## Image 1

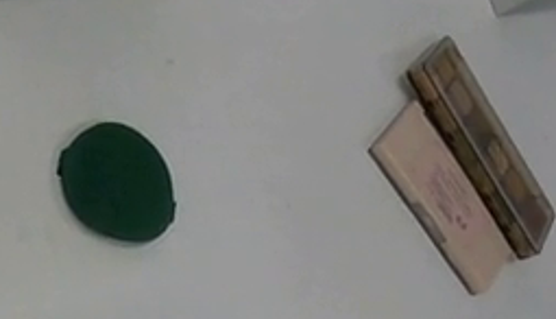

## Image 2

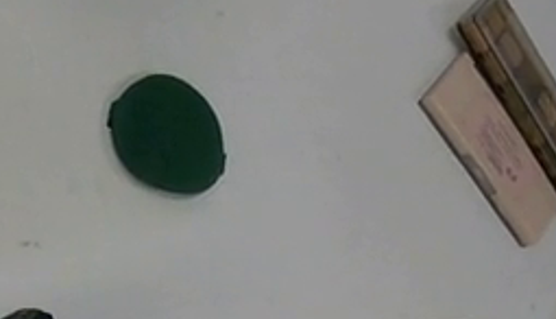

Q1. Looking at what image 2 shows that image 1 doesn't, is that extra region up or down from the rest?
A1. down

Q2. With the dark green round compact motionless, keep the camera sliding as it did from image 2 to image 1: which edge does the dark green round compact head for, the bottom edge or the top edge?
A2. the bottom edge

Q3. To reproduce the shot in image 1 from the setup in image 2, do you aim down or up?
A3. up

